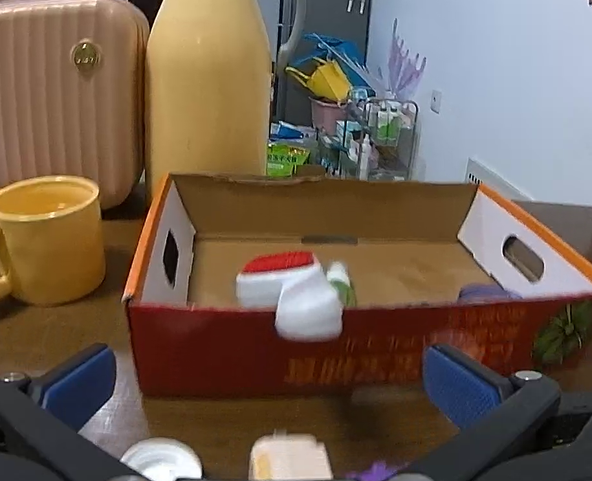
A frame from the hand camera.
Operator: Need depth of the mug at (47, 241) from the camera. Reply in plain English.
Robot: The distance between the lens and the mug at (47, 241) is 12.8 in.
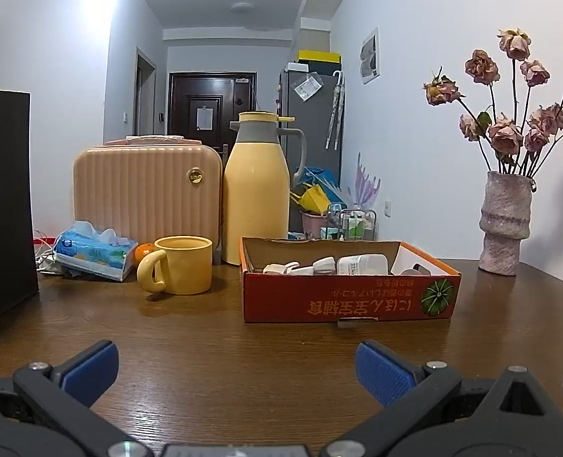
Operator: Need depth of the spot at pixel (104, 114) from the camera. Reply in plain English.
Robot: The distance between the lens and the spot at pixel (104, 114) is 104.2 in.
